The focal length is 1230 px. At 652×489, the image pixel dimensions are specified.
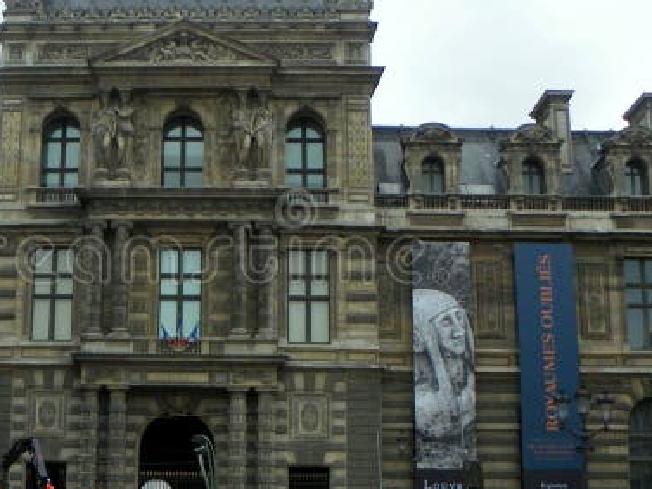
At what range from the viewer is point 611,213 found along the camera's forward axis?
156 feet

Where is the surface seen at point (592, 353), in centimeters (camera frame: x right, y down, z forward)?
(958, 394, 4598)

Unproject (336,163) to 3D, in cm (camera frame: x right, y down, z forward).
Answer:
(36, -298, 4533)

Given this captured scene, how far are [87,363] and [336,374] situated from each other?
8.66m

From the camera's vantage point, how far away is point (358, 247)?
44596mm

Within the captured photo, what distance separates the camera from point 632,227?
47300mm

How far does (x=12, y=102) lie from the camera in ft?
147

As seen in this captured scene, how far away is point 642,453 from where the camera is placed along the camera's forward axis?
45.5 metres

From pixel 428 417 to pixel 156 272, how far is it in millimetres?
10819

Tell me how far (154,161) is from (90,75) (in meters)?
4.07

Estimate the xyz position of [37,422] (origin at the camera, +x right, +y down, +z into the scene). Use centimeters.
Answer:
(-1007, 624, 4228)

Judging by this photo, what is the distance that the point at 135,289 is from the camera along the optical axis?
1693 inches

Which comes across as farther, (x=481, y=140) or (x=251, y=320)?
(x=481, y=140)

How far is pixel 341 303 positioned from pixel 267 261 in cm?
306

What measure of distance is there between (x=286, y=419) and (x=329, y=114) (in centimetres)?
1135

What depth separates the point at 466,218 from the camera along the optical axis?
46.5 metres

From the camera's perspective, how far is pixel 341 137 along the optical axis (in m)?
45.5

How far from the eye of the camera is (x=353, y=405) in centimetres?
4310

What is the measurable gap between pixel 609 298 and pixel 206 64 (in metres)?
17.1

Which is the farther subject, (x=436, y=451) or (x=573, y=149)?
(x=573, y=149)
